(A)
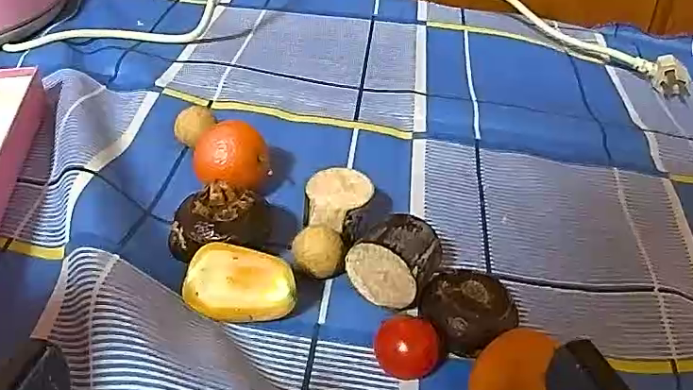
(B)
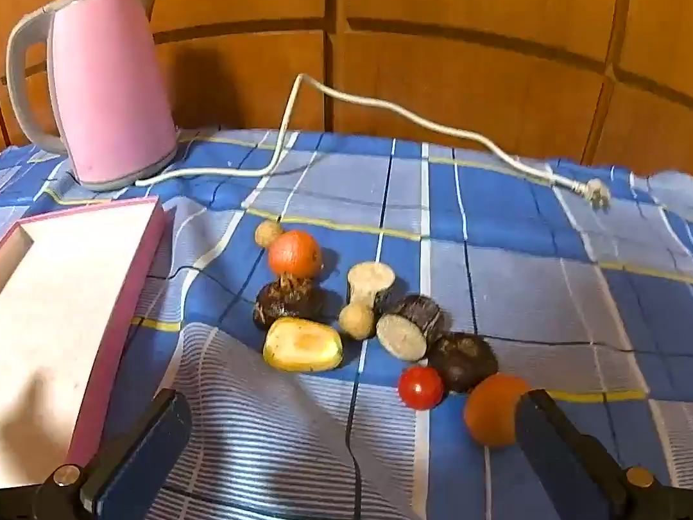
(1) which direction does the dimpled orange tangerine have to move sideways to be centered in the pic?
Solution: Left
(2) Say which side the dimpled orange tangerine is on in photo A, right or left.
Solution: Left
